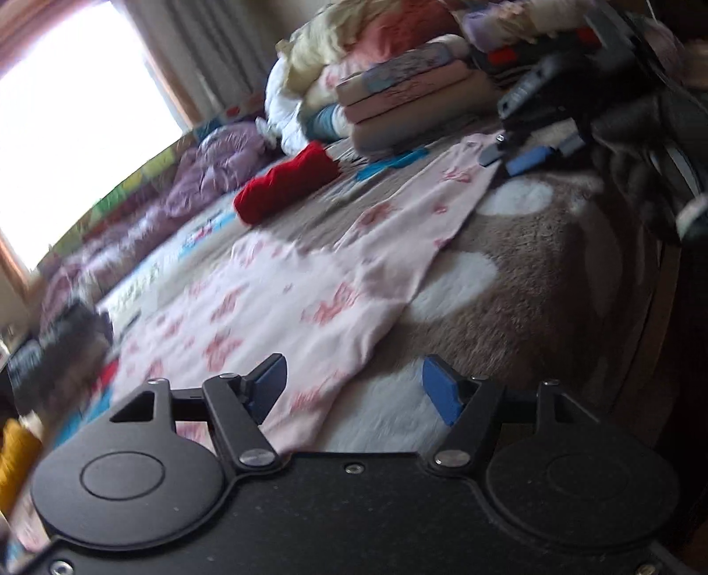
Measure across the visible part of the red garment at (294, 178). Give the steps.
Real size ≈ 18.2 cm
Opposite edges: (237, 213), (329, 157)
Size in the image = √((329 − 237)² + (213 − 157)²) = 108 px
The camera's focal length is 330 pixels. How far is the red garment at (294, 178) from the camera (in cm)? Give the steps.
Depth = focal length × real size / size in the image = 330 × 18.2 / 108 = 55.6 cm
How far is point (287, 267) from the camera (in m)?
0.310
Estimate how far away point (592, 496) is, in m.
0.039
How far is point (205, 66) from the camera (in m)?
1.436
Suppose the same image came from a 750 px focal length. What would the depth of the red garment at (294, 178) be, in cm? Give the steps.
Depth = focal length × real size / size in the image = 750 × 18.2 / 108 = 126.4 cm
